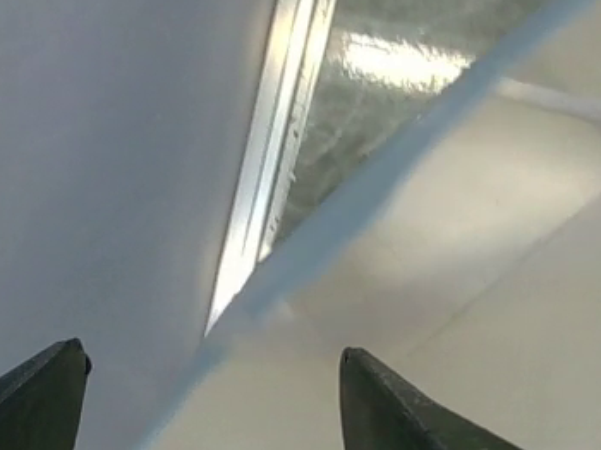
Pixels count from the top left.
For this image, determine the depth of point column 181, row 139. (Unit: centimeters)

Approx. 32.9 centimeters

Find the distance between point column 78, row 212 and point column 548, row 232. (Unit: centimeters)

Approx. 15.4 centimeters

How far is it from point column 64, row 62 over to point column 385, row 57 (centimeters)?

Approx. 25.6 centimeters

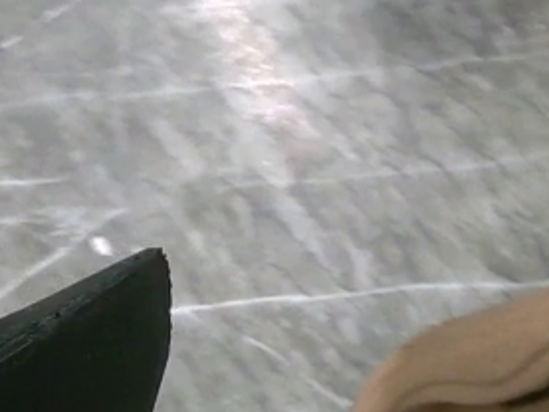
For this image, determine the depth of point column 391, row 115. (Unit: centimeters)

Approx. 25.9 centimeters

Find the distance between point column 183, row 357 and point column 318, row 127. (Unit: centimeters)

Approx. 9.8 centimeters

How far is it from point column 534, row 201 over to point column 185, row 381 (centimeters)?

Approx. 14.2 centimeters

